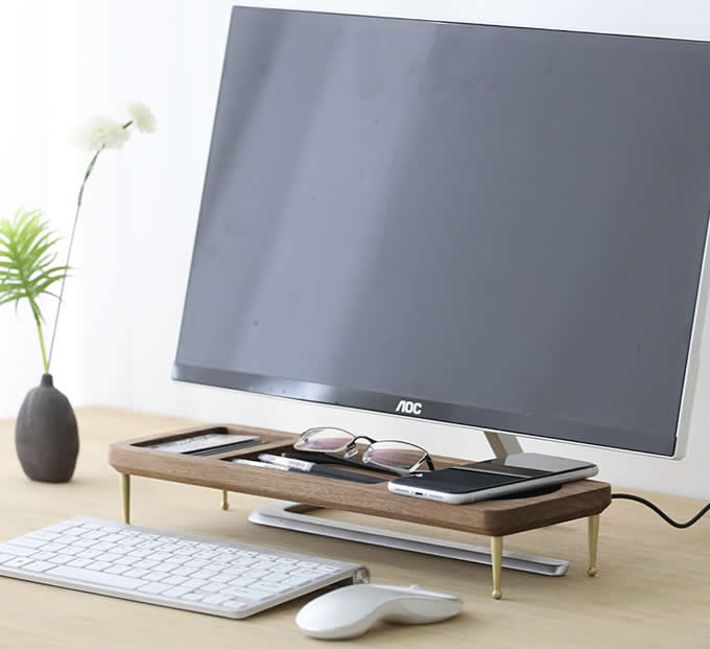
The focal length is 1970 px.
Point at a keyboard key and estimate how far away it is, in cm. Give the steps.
Location: (96, 577)
Opposite edges: (47, 571), (144, 584)
Span in the image = √((144 - 47)² + (584 - 571)²) = 98 px
Actual span ≈ 7.2 cm
Depth = focal length · actual span / span in the image = 1970 · 7.2 / 98 = 144.7 cm
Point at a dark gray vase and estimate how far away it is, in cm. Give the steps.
Location: (47, 434)
Opposite edges: (43, 374), (50, 481)
Span in the image = √((50 - 43)² + (481 - 374)²) = 107 px
Actual span ≈ 9.9 cm
Depth = focal length · actual span / span in the image = 1970 · 9.9 / 107 = 182.3 cm
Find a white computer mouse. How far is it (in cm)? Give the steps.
Location: (373, 609)
Opposite edges: (296, 618), (460, 601)
Span in the image = √((460 - 296)² + (618 - 601)²) = 165 px
Actual span ≈ 11.4 cm
Depth = focal length · actual span / span in the image = 1970 · 11.4 / 165 = 136.1 cm
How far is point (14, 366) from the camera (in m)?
2.243
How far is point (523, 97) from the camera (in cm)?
160.7
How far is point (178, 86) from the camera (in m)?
2.166
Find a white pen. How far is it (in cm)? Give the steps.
Location: (260, 464)
Opposite edges: (232, 460), (290, 469)
Span in the image = √((290 - 232)² + (469 - 460)²) = 59 px
Actual span ≈ 4.8 cm
Depth = focal length · actual span / span in the image = 1970 · 4.8 / 59 = 160.3 cm
